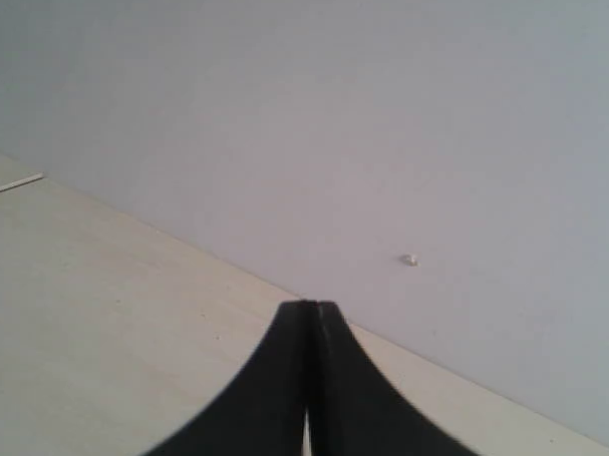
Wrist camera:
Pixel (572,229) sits 64.2 cm from the camera.
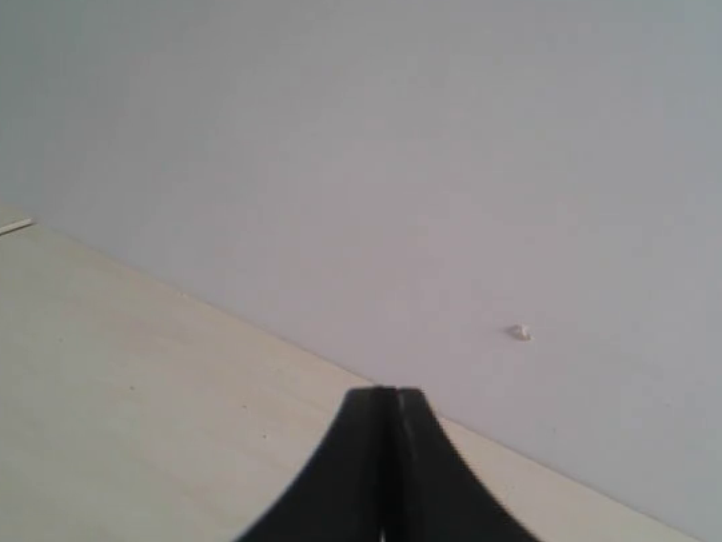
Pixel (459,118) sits 61.6 cm from the camera.
